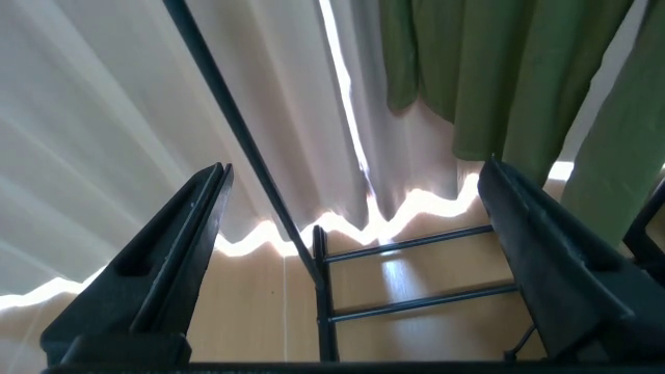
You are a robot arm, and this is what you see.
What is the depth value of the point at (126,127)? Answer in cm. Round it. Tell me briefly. The distance from the camera to the point at (126,127) is 68 centimeters.
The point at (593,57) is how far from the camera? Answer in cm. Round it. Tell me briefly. The range from the camera to the point at (593,57) is 32 centimeters.
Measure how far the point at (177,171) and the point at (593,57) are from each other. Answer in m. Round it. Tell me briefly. The estimated distance from the point at (593,57) to the point at (177,171) is 0.74 meters.
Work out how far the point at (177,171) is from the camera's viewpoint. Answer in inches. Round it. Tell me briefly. Measured from the camera, the point at (177,171) is 30 inches away.
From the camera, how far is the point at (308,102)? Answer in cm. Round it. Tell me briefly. Relative to the camera, the point at (308,102) sits at a depth of 69 centimeters.
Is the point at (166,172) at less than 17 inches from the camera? No
